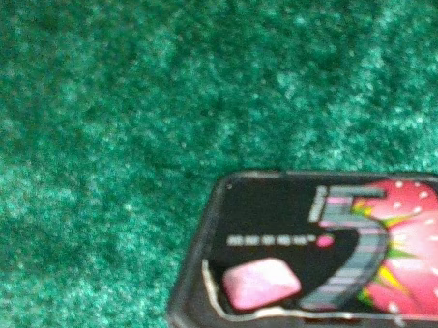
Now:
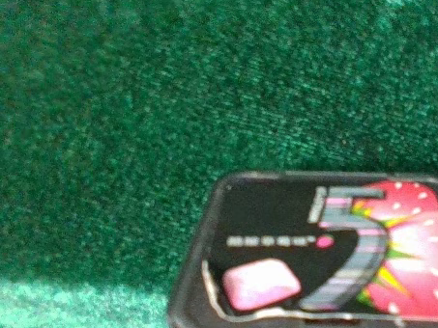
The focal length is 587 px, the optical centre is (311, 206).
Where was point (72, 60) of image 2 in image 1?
out of view
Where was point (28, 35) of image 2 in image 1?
out of view
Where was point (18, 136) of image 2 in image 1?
out of view
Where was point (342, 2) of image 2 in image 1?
out of view
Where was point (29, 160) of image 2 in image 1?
out of view
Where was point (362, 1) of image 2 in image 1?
out of view
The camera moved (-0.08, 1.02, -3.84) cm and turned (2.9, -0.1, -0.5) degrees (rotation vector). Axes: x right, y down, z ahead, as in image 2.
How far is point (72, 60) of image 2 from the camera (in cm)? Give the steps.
Match in image 1: out of view, so can't triangulate
Depth by eye ≈ 13.4 cm
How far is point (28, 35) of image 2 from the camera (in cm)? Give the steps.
Match in image 1: out of view, so can't triangulate
Depth by eye ≈ 13.2 cm
